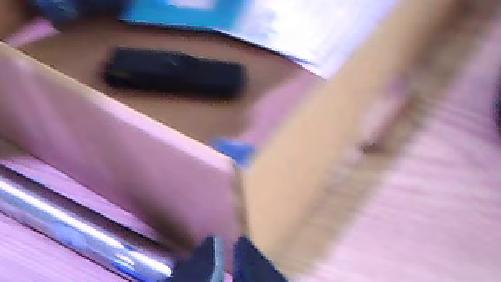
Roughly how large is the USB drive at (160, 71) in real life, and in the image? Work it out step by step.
Physical size ≈ 7.1 cm
Edge pixels: (103, 65), (245, 82)
Apparent size = √((245 − 103)² + (82 − 65)²) = 143 px
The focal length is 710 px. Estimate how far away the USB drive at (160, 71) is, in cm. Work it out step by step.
Distance from the camera = focal length × physical size ÷ apparent size = 710 × 7.1 ÷ 143 = 35.3 cm
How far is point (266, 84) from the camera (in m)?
0.339
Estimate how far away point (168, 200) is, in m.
0.258
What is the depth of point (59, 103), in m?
0.265
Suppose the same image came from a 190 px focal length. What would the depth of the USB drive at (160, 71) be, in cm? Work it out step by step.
Distance from the camera = focal length × physical size ÷ apparent size = 190 × 7.1 ÷ 143 = 9.4 cm
